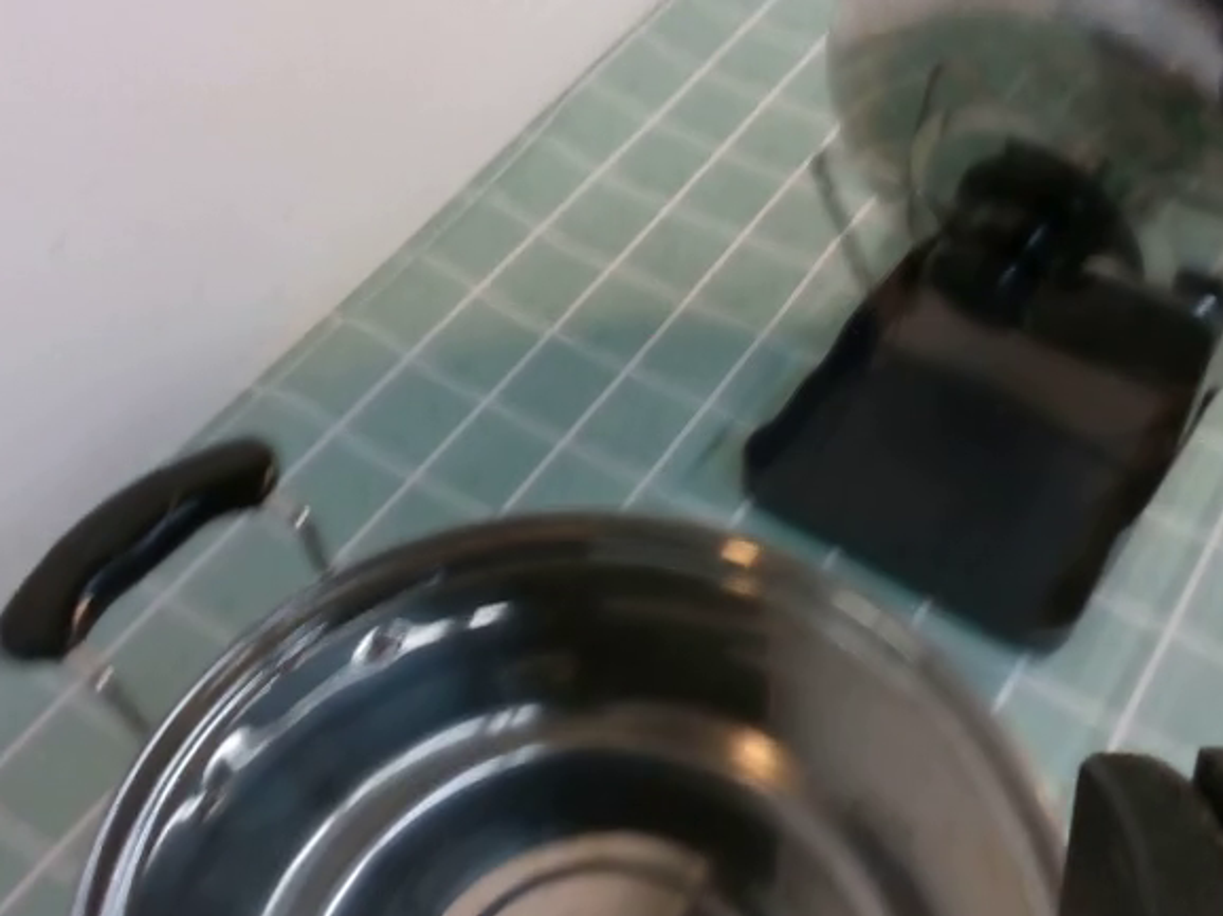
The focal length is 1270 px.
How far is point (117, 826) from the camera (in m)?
0.33
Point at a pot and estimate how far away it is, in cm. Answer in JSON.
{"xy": [553, 762], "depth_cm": 42.1}
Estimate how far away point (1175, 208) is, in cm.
40.0
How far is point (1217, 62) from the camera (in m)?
0.35
